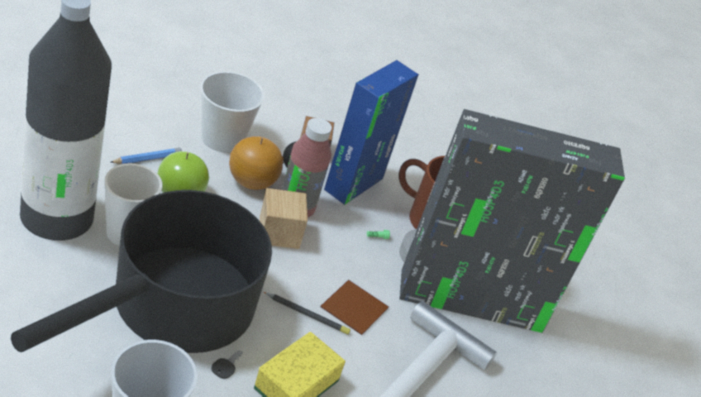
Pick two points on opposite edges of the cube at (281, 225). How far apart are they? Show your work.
Real size ≈ 6.9 cm
Endpoints: (279, 245), (287, 191)
Size in the image = √((287 − 279)² + (245 − 191)²) = 55 px
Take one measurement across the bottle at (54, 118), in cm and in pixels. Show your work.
Real size ≈ 8.6 cm
Endpoints: (25, 117), (105, 122)
Size in the image = √((105 − 25)² + (122 − 117)²) = 80 px
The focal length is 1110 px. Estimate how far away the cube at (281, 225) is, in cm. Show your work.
Depth = focal length × real size ÷ size in the image = 1110 × 6.9 ÷ 55 = 139.3 cm
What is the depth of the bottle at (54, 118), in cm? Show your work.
Depth = focal length × real size ÷ size in the image = 1110 × 8.6 ÷ 80 = 119.3 cm
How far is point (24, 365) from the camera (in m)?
1.181
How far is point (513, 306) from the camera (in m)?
1.375
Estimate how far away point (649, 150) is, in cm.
176.5
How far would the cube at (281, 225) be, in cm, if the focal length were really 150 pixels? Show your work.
Depth = focal length × real size ÷ size in the image = 150 × 6.9 ÷ 55 = 18.8 cm
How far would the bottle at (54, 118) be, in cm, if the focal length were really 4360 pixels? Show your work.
Depth = focal length × real size ÷ size in the image = 4360 × 8.6 ÷ 80 = 468.7 cm
